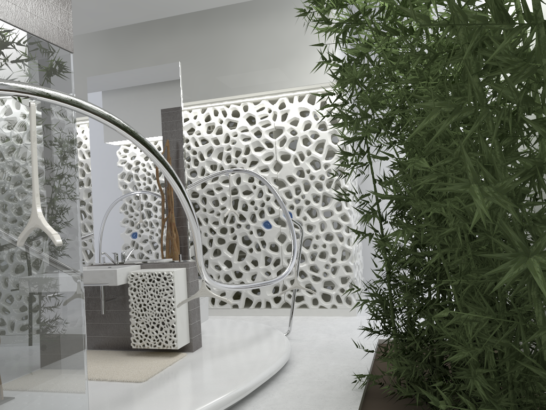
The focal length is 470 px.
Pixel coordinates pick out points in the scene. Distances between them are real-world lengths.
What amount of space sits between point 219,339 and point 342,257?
126 inches

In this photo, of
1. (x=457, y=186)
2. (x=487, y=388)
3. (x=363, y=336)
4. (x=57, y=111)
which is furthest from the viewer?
(x=363, y=336)

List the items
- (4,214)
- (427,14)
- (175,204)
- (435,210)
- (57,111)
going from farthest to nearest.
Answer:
(175,204) > (57,111) > (4,214) > (427,14) > (435,210)

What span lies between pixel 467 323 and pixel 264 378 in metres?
2.60

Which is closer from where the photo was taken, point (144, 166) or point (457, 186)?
point (457, 186)

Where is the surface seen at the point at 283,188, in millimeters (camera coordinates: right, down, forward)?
(149, -240, 6767)

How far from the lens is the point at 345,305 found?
254 inches

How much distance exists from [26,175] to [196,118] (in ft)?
17.2

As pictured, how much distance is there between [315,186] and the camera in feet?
22.8

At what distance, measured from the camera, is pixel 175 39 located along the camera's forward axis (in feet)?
22.4

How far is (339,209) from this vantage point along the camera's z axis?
7.64 metres

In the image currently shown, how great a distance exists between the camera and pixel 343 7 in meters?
3.01

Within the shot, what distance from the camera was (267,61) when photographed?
21.0 feet

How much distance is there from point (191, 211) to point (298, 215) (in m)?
5.10

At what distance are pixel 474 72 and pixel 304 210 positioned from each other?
210 inches

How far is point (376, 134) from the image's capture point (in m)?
2.66

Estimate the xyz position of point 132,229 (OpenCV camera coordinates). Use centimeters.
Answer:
(-144, 25, 486)

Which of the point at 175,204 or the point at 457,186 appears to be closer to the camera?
the point at 457,186

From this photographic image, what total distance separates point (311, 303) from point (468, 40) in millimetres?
5558

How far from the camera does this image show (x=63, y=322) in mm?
2906

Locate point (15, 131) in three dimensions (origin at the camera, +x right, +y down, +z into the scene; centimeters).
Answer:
(-144, -41, 264)

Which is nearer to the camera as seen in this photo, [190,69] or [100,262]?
[100,262]

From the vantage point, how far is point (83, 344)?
306cm
